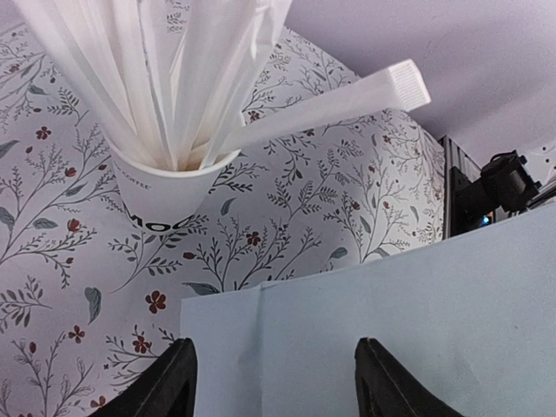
(1) Work out how far point (307, 56) is from point (197, 268). Report lengths in millimetres.
Solution: ~437 mm
(2) distance from camera to point (142, 60), in millimetres?
Solution: ~127 mm
(3) What is the distance between the camera and point (197, 268), in millimetres?
Solution: ~234 mm
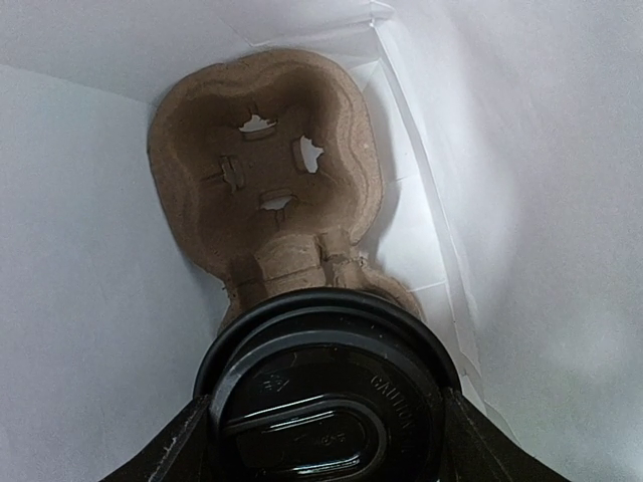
(4) Work out how far point (262, 126) is from point (323, 301). Report lengths in millimetres.
Solution: ~143 mm
(5) distance from camera to point (405, 379), in millimetres?
Solution: ~78 mm
(6) What is the distance between the camera and point (341, 365), in millimetres?
Solution: ~80 mm
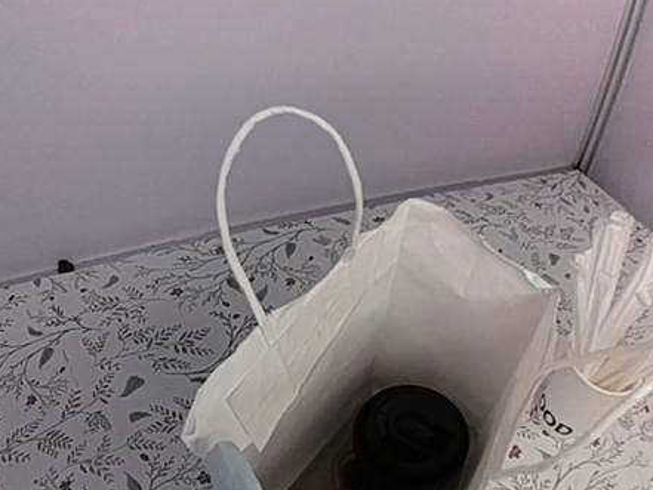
(7) Work out how far point (338, 30) is from point (326, 205). Report lengths in millimetres.
Solution: ~270 mm
(8) distance from camera to point (579, 364), in millimetres?
Solution: ~427 mm
(9) What is the distance between the camera and point (484, 292), in millimetres?
Solution: ~316 mm
